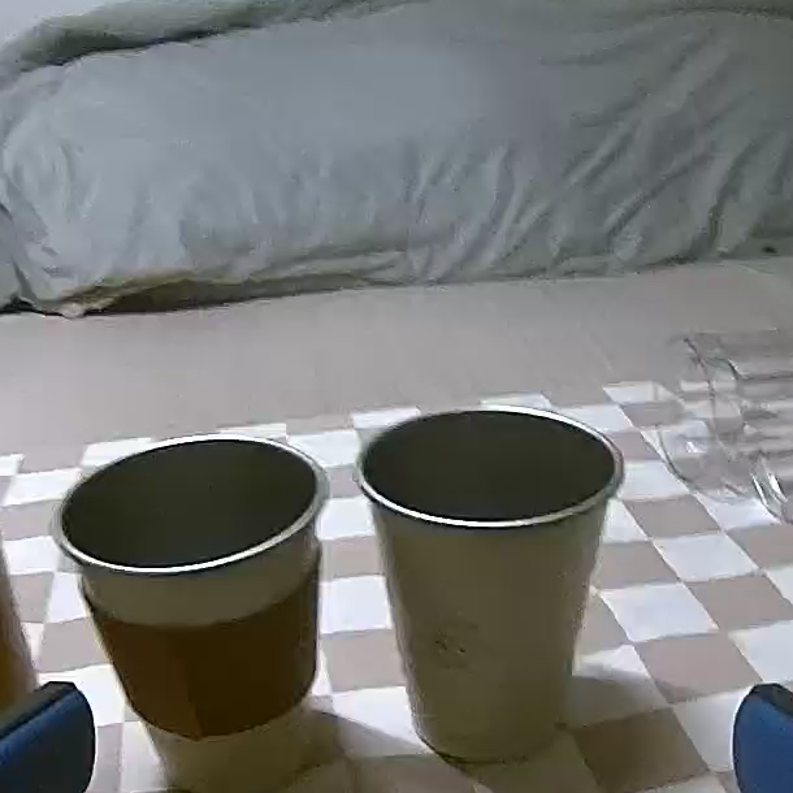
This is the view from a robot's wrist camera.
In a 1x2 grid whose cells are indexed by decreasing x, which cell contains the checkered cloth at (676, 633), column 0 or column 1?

column 0

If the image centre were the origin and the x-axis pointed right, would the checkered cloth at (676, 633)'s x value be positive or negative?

positive

